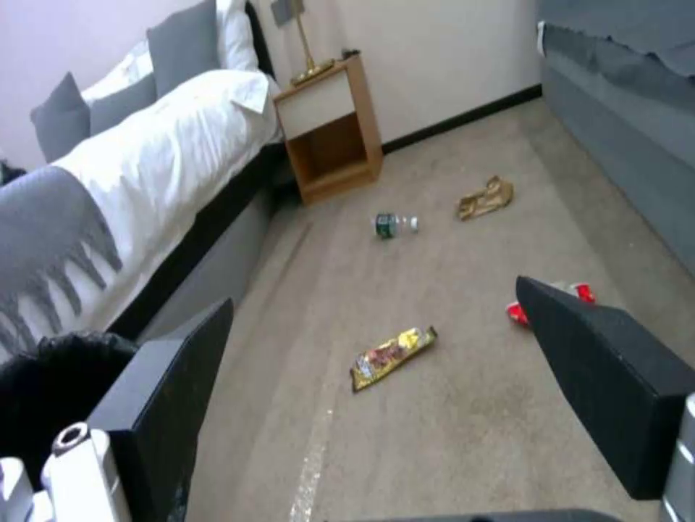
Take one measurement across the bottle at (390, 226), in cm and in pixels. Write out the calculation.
Real size ≈ 15.5 cm
Edge pixels: (373, 226), (418, 226)
Size in the image = 418 − 373 = 45 px
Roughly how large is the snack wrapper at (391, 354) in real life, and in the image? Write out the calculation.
Real size ≈ 20.4 cm
Edge pixels: (352, 376), (435, 331)
Size in the image = √((435 − 352)² + (376 − 331)²) = 94 px
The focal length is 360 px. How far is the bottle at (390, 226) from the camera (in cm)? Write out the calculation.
Distance = focal length × real size / size in the image = 360 × 15.5 / 45 = 124.0 cm
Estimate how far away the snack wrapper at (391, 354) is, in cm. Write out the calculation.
Distance = focal length × real size / size in the image = 360 × 20.4 / 94 = 78.1 cm
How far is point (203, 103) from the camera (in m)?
1.361
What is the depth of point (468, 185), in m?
1.333
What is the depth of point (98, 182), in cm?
86.4
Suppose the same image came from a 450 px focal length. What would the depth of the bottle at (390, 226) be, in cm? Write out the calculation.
Distance = focal length × real size / size in the image = 450 × 15.5 / 45 = 155.0 cm
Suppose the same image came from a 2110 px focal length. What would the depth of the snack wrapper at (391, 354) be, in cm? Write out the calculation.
Distance = focal length × real size / size in the image = 2110 × 20.4 / 94 = 457.9 cm
